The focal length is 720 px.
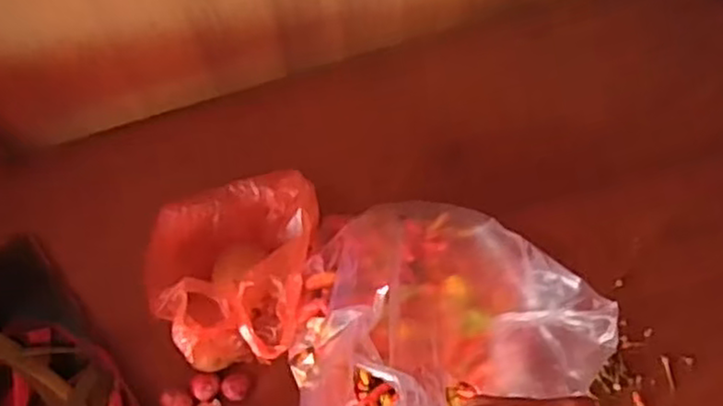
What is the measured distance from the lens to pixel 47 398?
0.652 metres

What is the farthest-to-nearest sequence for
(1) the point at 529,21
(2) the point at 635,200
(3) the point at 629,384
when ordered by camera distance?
(1) the point at 529,21 > (2) the point at 635,200 > (3) the point at 629,384

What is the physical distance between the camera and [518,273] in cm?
65.9

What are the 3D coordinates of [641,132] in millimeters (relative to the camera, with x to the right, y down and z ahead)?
(295, -75, 750)

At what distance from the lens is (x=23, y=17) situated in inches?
28.20

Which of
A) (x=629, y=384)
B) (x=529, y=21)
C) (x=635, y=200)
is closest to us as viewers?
(x=629, y=384)

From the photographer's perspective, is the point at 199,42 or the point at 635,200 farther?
the point at 199,42

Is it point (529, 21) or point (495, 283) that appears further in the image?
point (529, 21)

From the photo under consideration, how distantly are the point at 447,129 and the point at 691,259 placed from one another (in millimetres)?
283

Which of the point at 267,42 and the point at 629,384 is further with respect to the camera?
the point at 267,42

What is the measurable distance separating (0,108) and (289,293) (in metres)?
0.401

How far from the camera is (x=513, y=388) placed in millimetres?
604

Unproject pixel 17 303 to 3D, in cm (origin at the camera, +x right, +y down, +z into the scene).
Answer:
(-35.4, 10.4, 75.7)

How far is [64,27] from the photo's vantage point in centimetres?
74.6

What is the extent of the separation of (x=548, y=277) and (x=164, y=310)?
342mm

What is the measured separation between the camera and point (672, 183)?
2.430 ft

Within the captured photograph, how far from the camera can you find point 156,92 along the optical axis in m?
0.878

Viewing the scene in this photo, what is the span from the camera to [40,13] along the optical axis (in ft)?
2.365

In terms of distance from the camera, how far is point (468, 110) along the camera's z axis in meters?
0.770

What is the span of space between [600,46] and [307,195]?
0.367 m

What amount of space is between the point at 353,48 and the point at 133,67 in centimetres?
26.3

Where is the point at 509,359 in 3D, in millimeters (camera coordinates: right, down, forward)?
(127, 134, 608)

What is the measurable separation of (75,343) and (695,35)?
744 millimetres
